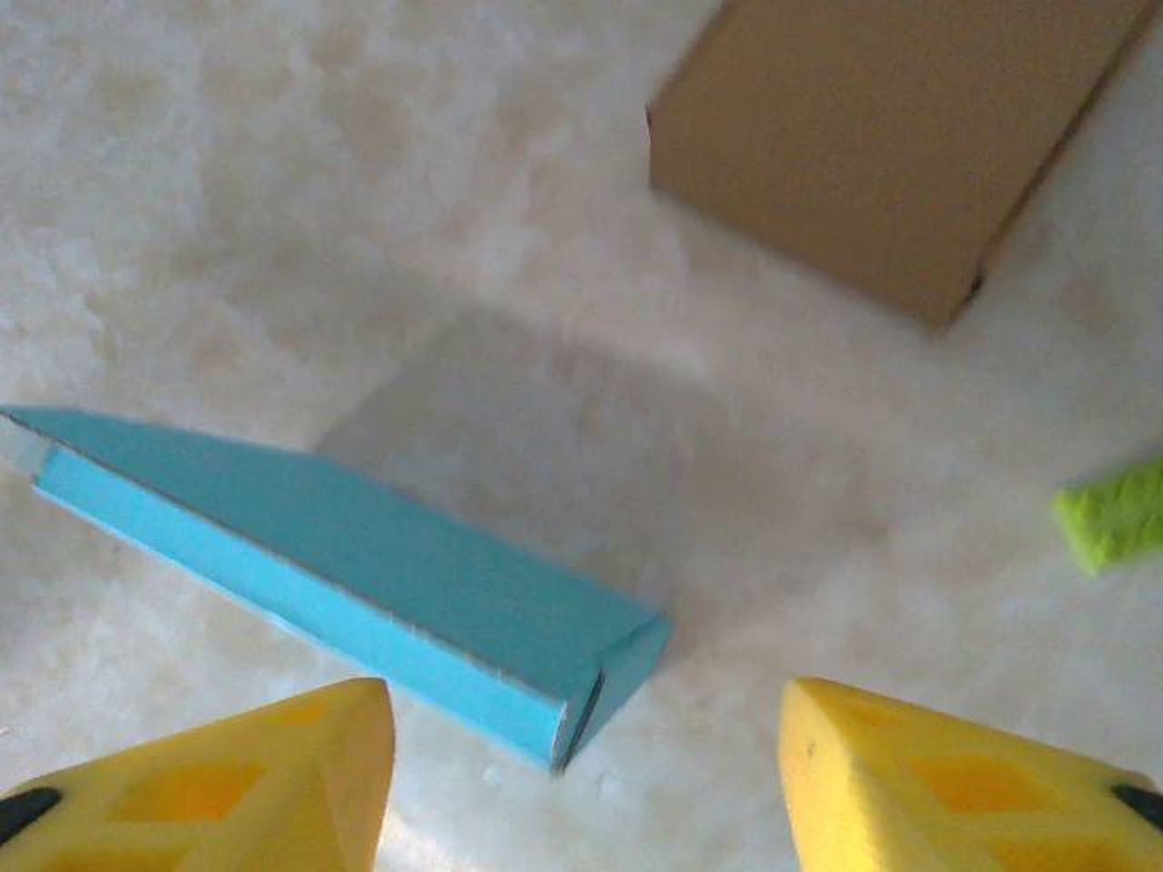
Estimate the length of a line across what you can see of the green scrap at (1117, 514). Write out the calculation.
Actual size ≈ 3.4 cm
Edge pixels: (1104, 475), (1134, 561)
Apparent size = √((1134 − 1104)² + (561 − 475)²) = 91 px
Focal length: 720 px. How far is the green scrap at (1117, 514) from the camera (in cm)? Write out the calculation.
Distance = focal length × actual size ÷ apparent size = 720 × 3.4 ÷ 91 = 26.9 cm
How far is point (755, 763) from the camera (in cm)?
28.6
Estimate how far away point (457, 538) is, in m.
0.295
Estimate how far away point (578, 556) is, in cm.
31.9
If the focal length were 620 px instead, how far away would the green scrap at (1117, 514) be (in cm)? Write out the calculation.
Distance = focal length × actual size ÷ apparent size = 620 × 3.4 ÷ 91 = 23.2 cm
